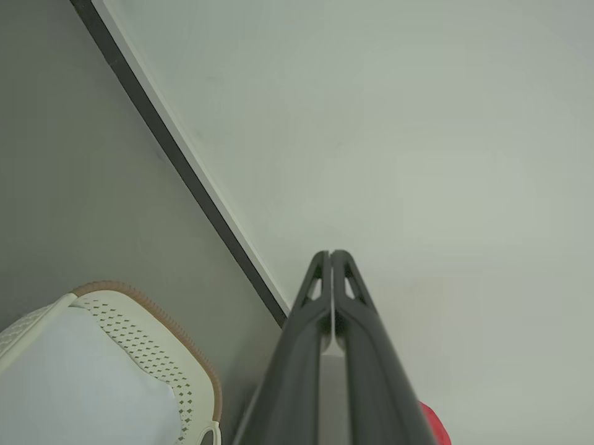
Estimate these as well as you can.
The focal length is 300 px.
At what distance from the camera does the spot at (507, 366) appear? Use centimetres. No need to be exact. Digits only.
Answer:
86
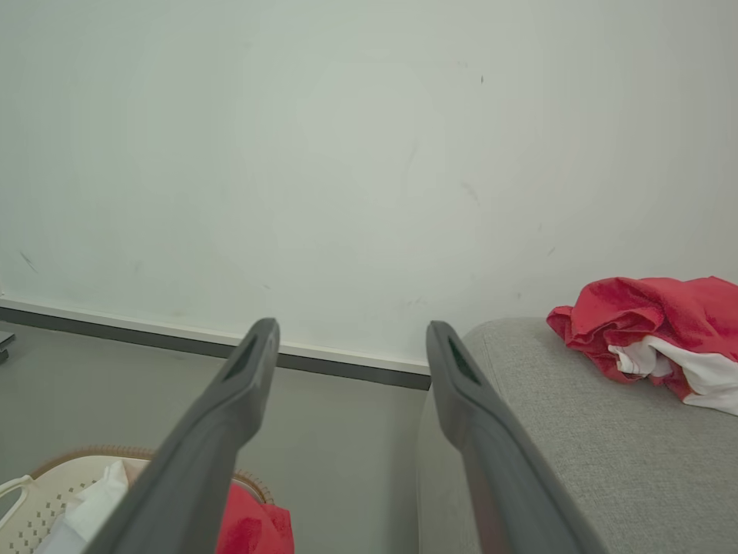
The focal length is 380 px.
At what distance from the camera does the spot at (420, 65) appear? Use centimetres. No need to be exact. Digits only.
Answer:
58
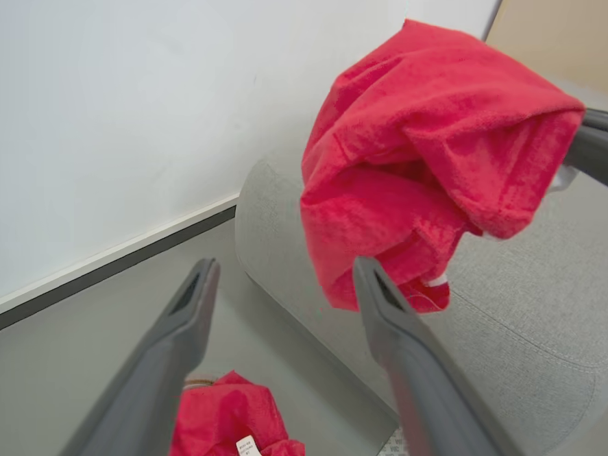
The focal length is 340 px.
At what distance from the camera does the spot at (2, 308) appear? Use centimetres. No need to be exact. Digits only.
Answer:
56
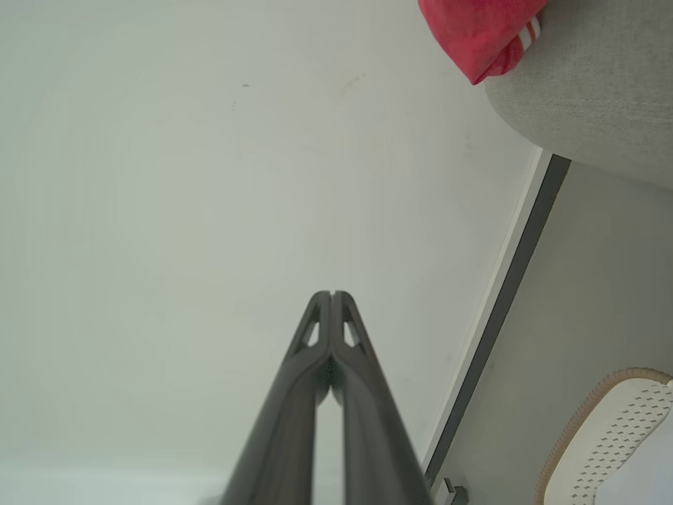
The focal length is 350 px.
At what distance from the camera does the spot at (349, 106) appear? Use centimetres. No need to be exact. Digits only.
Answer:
58
